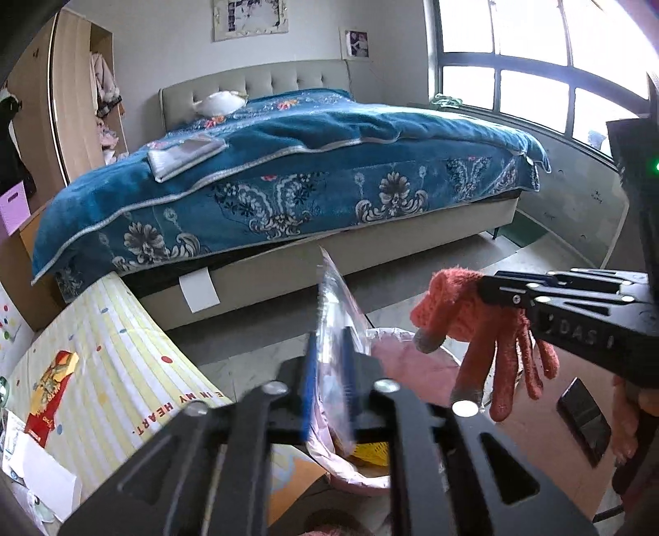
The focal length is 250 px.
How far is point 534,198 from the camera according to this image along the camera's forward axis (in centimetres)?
120.7

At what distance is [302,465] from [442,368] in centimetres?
29.0

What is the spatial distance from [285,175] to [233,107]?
5.351 feet

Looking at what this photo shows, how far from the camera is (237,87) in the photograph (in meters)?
1.639

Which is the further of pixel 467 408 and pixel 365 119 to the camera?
pixel 365 119

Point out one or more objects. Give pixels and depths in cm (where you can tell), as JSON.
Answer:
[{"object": "bed", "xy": [288, 173], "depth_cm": 47.1}, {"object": "pink-lined trash bin", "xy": [396, 363], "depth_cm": 43.1}, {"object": "glove", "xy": [486, 330], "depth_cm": 14.4}, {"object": "yellow striped table", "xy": [124, 371], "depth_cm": 19.7}, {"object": "clear plastic packet", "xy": [336, 313]}]

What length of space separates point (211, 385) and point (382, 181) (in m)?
0.535

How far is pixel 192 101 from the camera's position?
5.047 feet

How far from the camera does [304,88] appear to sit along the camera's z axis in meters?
1.842

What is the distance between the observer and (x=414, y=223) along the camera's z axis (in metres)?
0.731

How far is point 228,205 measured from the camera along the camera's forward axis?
458 millimetres

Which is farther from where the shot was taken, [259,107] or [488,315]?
[259,107]

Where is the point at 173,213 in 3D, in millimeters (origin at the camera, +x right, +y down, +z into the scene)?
(-300, -125, 414)

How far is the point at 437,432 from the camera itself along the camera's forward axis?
0.063 m

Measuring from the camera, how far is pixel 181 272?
0.520 m

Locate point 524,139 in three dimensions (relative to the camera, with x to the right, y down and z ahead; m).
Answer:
(0.752, -0.534, 0.648)

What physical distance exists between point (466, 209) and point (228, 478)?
0.954 meters
